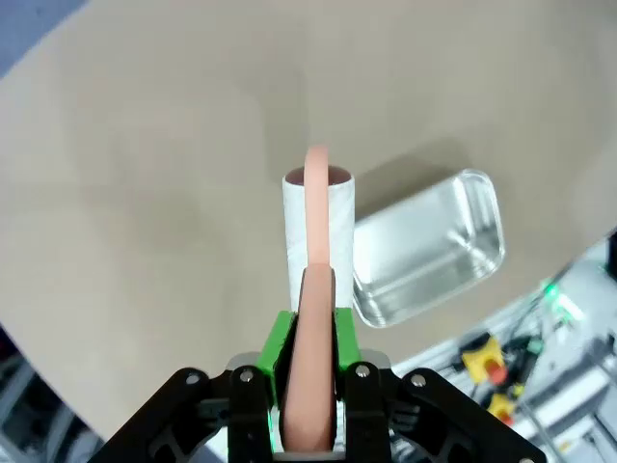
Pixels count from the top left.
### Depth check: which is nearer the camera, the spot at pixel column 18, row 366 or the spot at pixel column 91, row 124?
The spot at pixel column 91, row 124 sits closer.

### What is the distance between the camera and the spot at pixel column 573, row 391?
Its depth is about 0.748 m.

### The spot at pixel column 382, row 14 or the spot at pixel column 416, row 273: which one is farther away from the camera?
The spot at pixel column 416, row 273 is the farther one.

